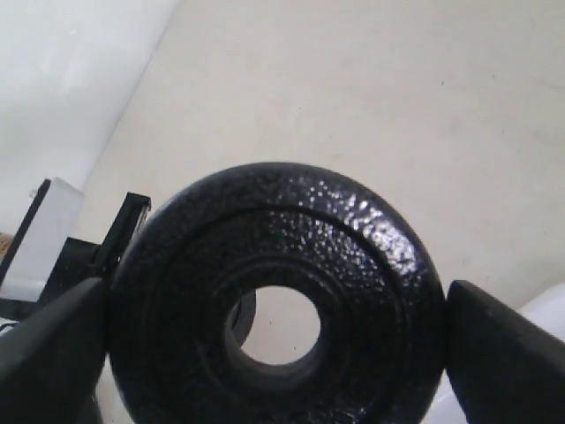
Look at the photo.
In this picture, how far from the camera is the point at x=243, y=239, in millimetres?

113

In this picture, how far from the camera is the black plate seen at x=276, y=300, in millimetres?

428

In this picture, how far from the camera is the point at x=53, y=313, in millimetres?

94

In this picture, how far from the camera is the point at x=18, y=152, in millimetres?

782

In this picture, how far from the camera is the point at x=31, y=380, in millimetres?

80

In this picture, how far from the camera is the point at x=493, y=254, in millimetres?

297

